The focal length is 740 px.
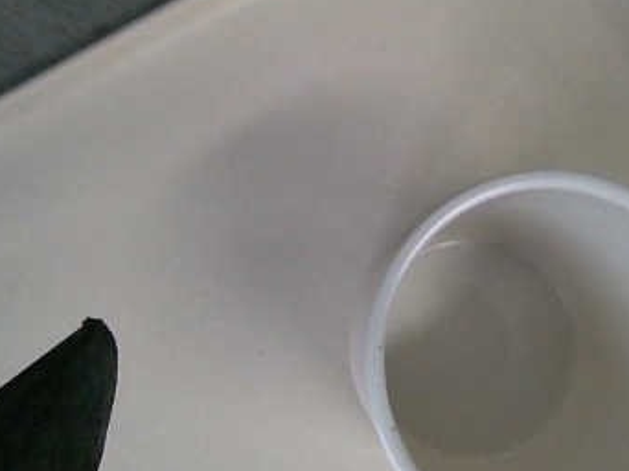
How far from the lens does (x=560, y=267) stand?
250 millimetres

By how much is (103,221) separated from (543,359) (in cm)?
16.1

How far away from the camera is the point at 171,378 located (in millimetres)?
254

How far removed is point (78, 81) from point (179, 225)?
0.065m

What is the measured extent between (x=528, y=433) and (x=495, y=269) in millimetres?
57

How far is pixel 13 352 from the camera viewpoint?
253 mm

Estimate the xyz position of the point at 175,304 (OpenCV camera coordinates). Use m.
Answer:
(-0.048, 0.024, 0.258)

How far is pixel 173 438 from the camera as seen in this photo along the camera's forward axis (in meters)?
0.251

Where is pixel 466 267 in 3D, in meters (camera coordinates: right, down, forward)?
(0.054, 0.011, 0.261)

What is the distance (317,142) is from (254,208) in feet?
0.110

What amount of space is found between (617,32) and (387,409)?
0.190 meters

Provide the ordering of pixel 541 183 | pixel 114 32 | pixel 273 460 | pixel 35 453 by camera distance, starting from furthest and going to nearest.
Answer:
pixel 114 32, pixel 273 460, pixel 541 183, pixel 35 453

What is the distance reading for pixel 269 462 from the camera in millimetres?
250

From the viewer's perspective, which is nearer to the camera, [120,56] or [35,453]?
[35,453]

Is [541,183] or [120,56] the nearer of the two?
[541,183]

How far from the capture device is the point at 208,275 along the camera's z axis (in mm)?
260

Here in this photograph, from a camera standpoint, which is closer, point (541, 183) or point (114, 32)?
point (541, 183)

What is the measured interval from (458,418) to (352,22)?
0.491 ft

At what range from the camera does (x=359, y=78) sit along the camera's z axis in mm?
274

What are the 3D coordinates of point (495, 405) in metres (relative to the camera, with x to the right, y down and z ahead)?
(0.062, 0.058, 0.252)

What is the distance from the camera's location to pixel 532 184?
0.178 metres

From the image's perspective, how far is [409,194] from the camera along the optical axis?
10.48 inches

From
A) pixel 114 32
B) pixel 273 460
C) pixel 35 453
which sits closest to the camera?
pixel 35 453
